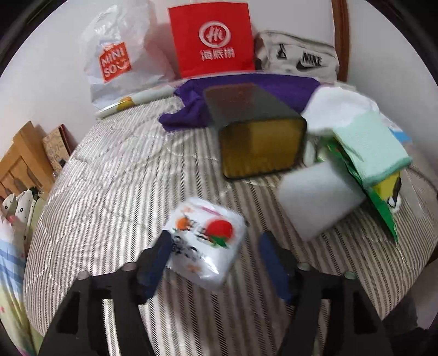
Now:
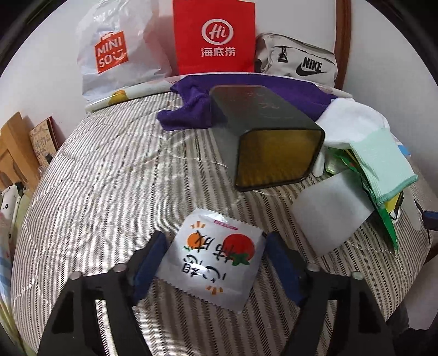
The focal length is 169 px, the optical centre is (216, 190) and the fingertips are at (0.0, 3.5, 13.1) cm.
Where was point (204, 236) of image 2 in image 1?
[191, 220]
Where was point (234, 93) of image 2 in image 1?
[225, 93]
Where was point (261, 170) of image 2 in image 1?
[249, 161]
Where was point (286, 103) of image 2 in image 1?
[272, 97]
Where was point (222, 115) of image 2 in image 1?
[210, 114]
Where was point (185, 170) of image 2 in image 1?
[182, 166]
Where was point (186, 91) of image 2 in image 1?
[186, 94]
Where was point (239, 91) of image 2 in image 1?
[230, 90]
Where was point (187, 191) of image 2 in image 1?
[182, 184]
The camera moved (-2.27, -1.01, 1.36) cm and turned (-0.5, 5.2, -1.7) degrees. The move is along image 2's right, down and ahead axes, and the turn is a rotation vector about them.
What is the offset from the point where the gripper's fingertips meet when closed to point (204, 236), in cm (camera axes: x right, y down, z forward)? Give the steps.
Same point in image 1: (191, 220)
Lens distortion: small
With the camera's turn undone = (191, 220) rotated by (0.5, -5.2, 1.7) degrees = (174, 218)
Parallax in x = 174 - 204 = -30 px
Pixels from centre = 174 - 216 = -42 px
Depth = (focal length · move right - pixels from centre · move ahead) / parallax = (169 · (-2.27) - (-42) · 1.36) / (-30) = (-383.63 - (-57.12)) / (-30) = -326.51 / (-30) = 10.9 cm
Right of the camera = (x - centre x) · depth / focal length = (204 - 216) · 10.9 / 169 = -0.8 cm
Down from the camera = (y - centre y) · depth / focal length = (236 - 190) · 10.9 / 169 = 3.0 cm
From the fingertips = (right, down, depth) - fingertips = (-0.8, 3.0, 10.9) - (0.0, 3.5, 13.1) = (-0.8, -0.5, -2.2) cm
Between the fingers? yes
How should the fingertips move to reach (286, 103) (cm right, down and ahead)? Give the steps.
Same point in image 1: (272, 97)
Lens distortion: too large to triangulate
Depth ≈ 14.1 cm
Right of the camera ≈ 7.0 cm
Down from the camera ≈ -8.6 cm
From the fingertips = (right, down, depth) - fingertips = (7.0, -8.6, 14.1) - (0.0, 3.5, 13.1) = (7.0, -12.1, 1.0) cm
Between the fingers? no
